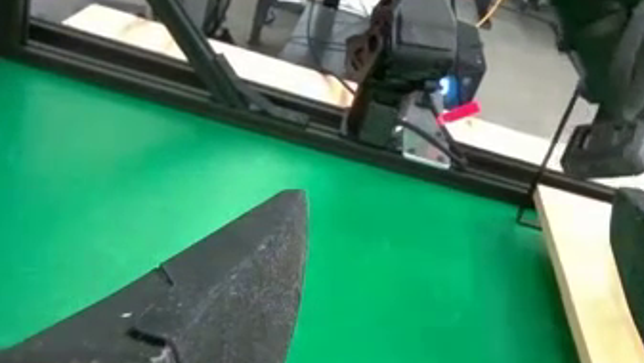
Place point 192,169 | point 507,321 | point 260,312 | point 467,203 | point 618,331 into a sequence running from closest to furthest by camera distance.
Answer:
point 260,312 → point 618,331 → point 507,321 → point 192,169 → point 467,203

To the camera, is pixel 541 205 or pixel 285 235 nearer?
pixel 285 235

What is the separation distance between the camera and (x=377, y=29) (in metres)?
0.57

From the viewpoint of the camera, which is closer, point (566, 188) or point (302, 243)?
point (302, 243)

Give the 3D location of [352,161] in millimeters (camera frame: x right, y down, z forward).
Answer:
(32, -21, 626)

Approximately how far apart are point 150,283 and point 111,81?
0.58 m

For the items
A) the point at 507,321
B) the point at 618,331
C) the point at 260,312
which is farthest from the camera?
the point at 507,321

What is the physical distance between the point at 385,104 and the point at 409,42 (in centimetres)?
7.7

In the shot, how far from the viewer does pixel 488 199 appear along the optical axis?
62.7 centimetres

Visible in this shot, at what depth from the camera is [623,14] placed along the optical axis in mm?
363

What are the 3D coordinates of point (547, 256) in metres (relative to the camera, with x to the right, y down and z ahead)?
(0.210, 0.071, 0.567)

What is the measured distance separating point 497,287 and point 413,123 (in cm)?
21.5

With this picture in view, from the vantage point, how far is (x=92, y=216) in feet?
1.57

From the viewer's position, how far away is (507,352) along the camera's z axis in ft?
1.50

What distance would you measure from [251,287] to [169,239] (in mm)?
408

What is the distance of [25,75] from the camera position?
0.61 meters

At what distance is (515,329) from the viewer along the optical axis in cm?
47.9

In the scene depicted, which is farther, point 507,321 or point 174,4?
point 174,4

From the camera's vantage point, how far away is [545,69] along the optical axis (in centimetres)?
334.7

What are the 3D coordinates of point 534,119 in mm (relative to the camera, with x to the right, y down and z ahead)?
(966, -279, 2729)

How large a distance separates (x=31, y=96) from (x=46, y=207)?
0.15 meters

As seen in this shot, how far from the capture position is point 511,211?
24.37 inches

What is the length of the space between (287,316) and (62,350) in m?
0.04
